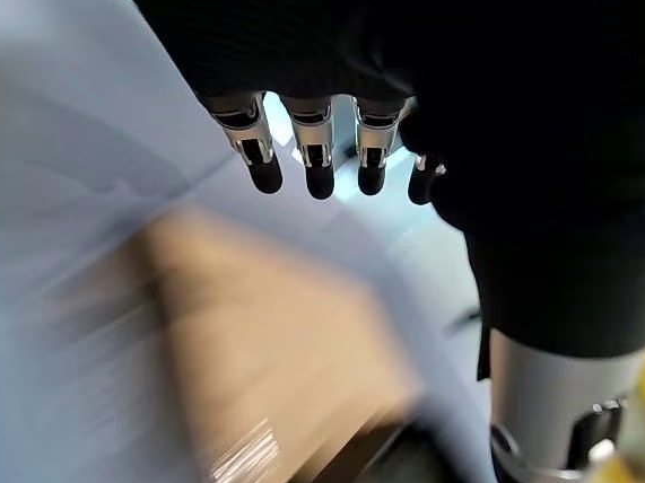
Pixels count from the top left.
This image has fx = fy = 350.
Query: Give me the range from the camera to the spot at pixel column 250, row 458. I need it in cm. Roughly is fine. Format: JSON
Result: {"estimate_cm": 13}
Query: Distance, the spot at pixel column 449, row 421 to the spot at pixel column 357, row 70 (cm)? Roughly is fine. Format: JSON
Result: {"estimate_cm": 25}
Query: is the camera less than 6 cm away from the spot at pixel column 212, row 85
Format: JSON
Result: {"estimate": false}
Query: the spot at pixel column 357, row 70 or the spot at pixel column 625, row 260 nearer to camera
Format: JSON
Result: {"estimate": "spot at pixel column 625, row 260"}
